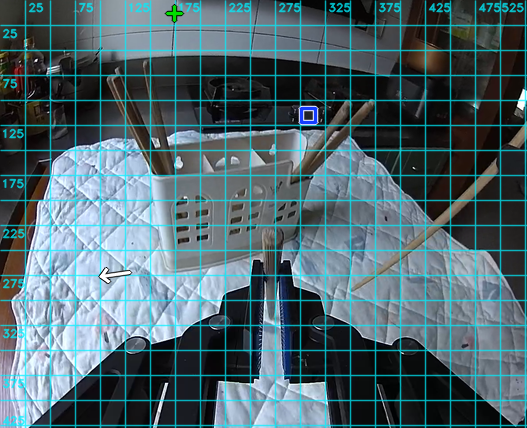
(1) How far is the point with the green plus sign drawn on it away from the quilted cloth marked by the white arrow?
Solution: 96.4 centimetres
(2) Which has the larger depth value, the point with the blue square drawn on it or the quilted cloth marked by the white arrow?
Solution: the point with the blue square drawn on it
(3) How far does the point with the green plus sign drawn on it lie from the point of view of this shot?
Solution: 77.9 centimetres
